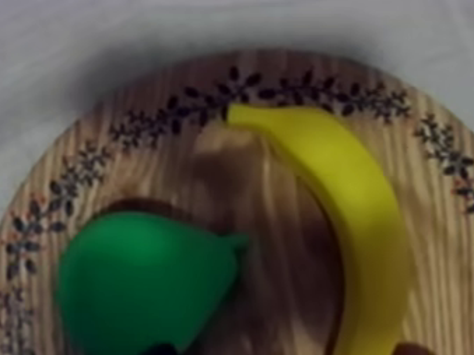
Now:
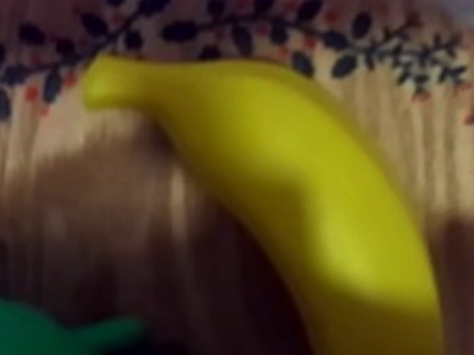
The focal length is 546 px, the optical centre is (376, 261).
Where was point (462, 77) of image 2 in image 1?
[408, 112]
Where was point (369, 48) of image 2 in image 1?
[359, 100]
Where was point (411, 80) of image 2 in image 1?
[382, 115]
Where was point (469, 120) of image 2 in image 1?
[414, 134]
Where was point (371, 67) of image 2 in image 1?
[360, 110]
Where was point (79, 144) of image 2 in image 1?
[217, 148]
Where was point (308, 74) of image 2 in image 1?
[332, 114]
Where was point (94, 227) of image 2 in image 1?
[223, 190]
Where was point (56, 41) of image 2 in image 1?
[204, 96]
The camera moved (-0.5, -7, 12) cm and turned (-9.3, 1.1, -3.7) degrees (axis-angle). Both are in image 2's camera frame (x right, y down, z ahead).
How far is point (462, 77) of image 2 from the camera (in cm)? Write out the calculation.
Same point in image 1: (408, 112)
Lens distortion: too large to triangulate
Depth by eye ≈ 13.7 cm
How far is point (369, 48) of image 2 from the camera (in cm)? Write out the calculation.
Same point in image 1: (359, 100)
Lens distortion: too large to triangulate
Depth by eye ≈ 12.8 cm
